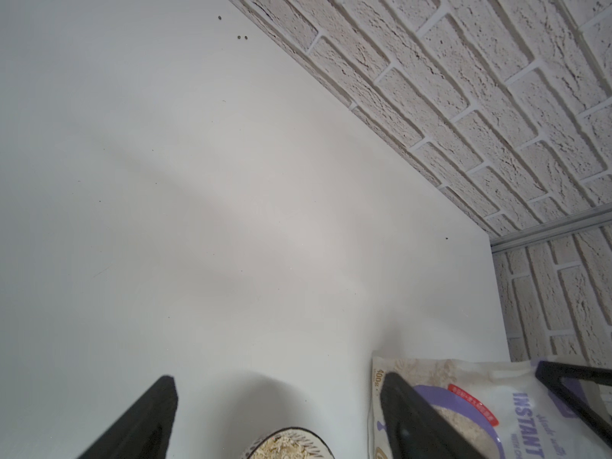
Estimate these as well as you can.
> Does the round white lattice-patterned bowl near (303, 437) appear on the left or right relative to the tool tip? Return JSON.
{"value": "right"}
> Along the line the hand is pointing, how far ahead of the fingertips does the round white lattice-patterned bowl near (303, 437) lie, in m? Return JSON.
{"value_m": 0.064}
